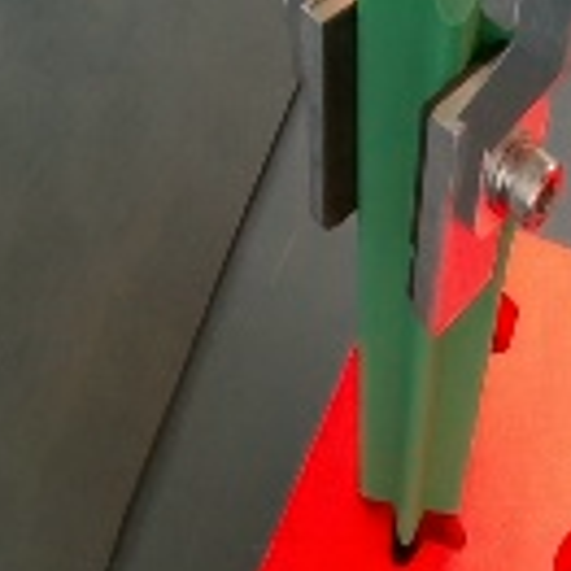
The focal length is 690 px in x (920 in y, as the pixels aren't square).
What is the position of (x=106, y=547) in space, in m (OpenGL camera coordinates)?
(-0.073, -0.080, -0.279)

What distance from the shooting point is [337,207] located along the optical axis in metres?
0.144

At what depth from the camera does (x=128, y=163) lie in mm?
334

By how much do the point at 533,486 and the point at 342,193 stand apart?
0.439ft

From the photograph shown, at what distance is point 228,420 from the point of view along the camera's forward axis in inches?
12.49

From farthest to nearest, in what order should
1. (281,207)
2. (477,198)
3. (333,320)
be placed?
(281,207)
(333,320)
(477,198)

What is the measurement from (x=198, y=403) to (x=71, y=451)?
0.063 meters

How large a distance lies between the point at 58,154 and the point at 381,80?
0.218m

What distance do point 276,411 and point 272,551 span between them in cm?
9.2

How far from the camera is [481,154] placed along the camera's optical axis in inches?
4.33

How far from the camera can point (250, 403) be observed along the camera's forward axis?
321 millimetres

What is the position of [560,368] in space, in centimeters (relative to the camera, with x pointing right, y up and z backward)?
(10.7, -2.4, -25.6)

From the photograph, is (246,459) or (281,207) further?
(281,207)

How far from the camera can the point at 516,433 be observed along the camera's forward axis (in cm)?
24.3

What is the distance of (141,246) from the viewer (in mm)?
328

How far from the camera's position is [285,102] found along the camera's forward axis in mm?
423

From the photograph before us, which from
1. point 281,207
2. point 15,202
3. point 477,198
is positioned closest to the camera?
point 477,198

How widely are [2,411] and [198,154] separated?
145 millimetres

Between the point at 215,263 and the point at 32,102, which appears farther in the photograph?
the point at 215,263

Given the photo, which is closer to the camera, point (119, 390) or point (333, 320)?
point (119, 390)

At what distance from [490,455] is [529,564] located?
0.034 meters

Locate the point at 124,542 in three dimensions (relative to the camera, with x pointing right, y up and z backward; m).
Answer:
(-0.068, -0.082, -0.289)

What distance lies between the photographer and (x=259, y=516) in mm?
290
